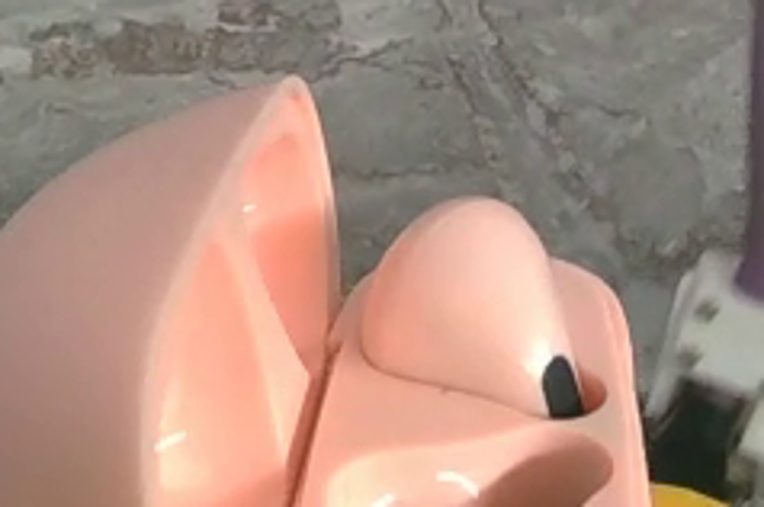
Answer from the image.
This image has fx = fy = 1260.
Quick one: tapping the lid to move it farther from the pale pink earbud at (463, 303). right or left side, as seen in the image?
right
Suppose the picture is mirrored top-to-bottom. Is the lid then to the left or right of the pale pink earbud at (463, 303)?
left
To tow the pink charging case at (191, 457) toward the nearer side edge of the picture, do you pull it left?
yes
